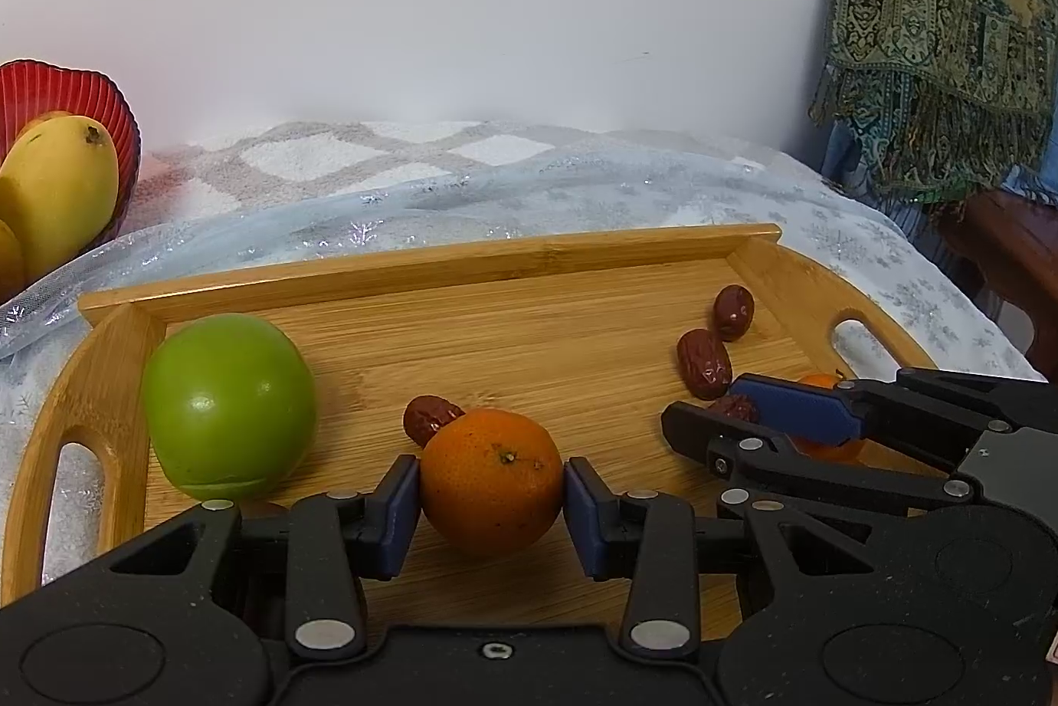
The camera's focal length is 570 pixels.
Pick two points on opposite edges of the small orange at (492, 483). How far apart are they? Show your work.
True span ≈ 3.9 cm
Edges: (492, 408), (492, 556)
Span in pixels = 556 - 408 = 148 px
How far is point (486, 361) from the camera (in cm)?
23.6
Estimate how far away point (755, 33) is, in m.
0.545
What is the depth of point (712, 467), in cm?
17.5
